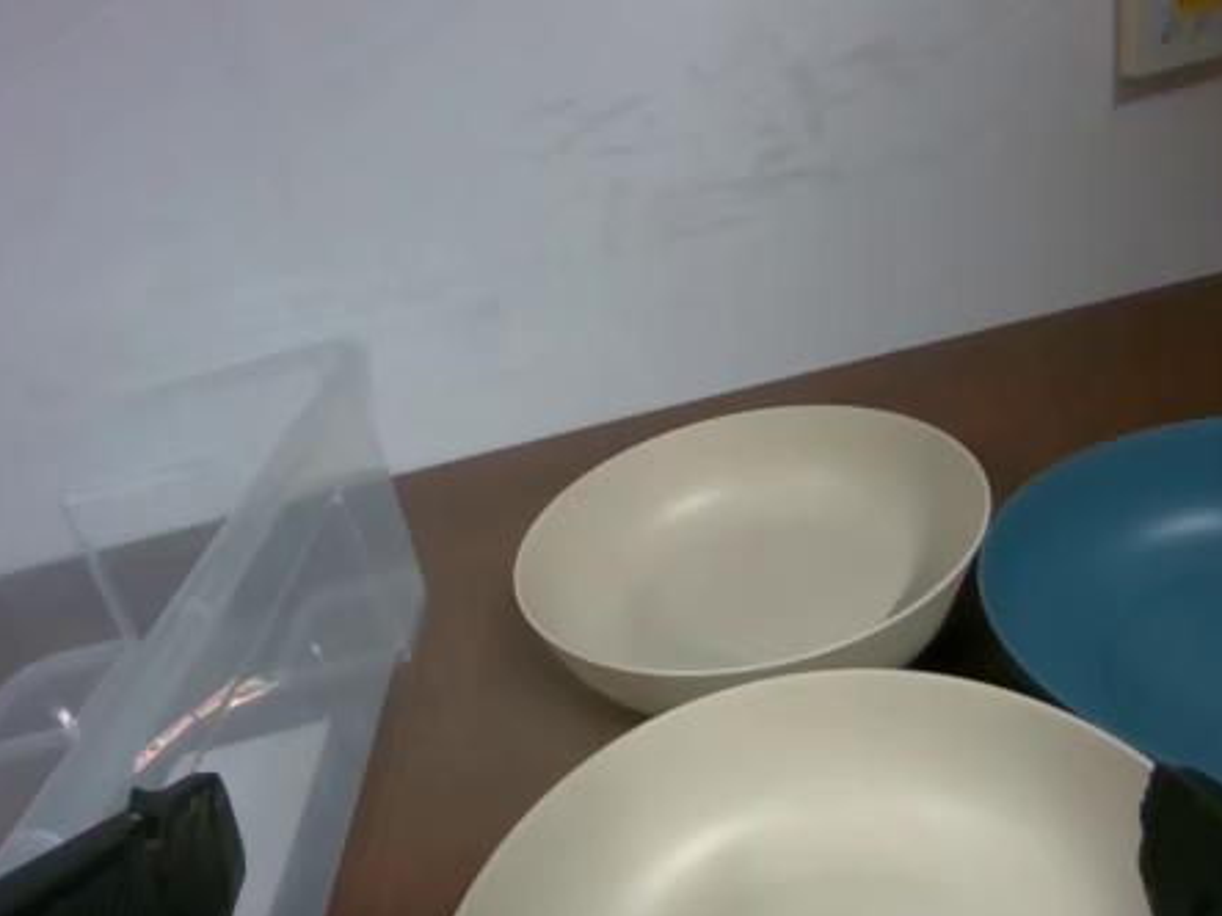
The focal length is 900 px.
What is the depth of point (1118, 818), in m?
0.235
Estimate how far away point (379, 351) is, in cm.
59.9
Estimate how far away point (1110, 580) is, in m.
0.352
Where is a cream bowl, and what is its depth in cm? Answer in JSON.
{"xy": [751, 553], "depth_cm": 44.3}
